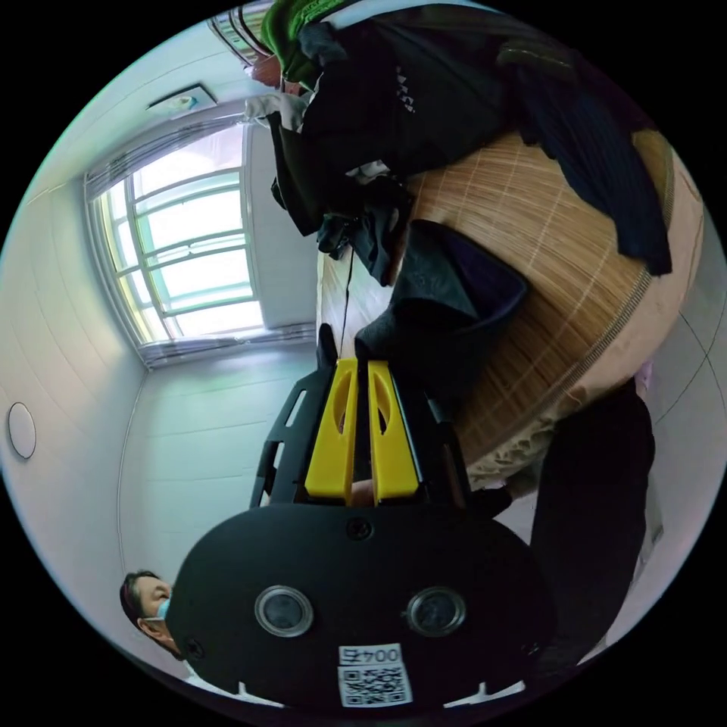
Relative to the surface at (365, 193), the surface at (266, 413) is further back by 2.2 metres.
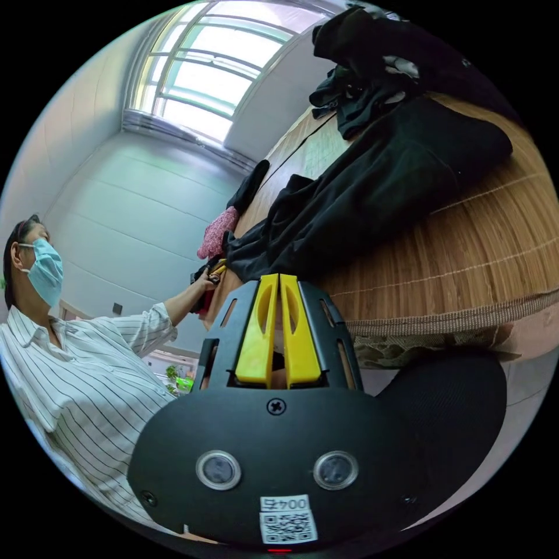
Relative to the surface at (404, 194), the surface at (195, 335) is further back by 1.9 metres.
